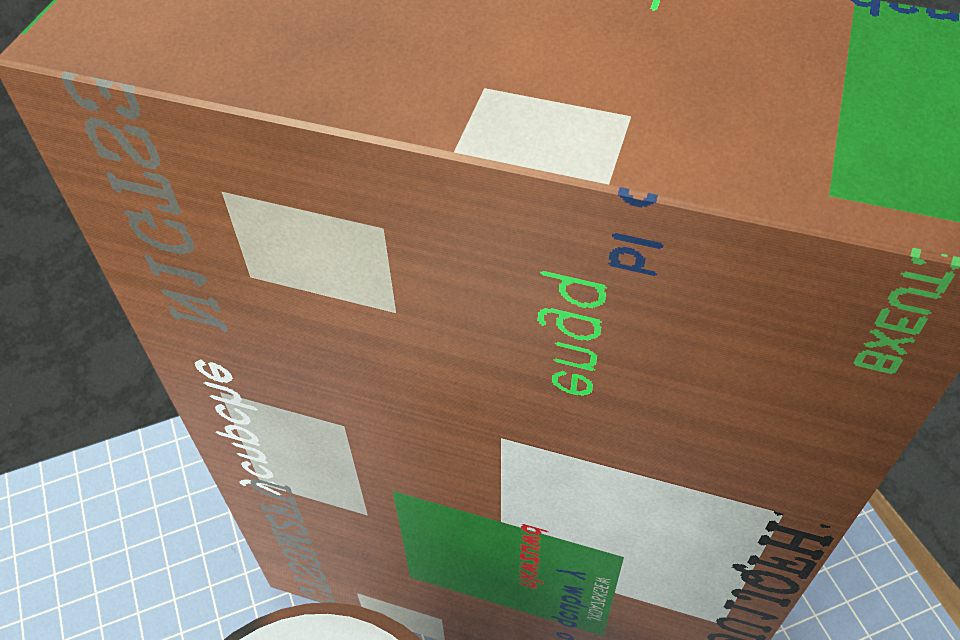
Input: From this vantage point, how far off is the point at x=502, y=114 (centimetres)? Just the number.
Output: 14.2
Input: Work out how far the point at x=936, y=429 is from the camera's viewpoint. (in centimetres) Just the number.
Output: 139.0
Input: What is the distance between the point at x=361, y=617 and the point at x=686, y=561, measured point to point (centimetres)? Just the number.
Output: 7.5
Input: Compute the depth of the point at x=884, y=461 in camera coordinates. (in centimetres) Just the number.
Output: 16.2
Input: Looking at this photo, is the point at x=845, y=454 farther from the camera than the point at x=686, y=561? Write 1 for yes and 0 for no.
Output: 0
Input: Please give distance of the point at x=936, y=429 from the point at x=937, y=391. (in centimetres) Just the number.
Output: 139.3
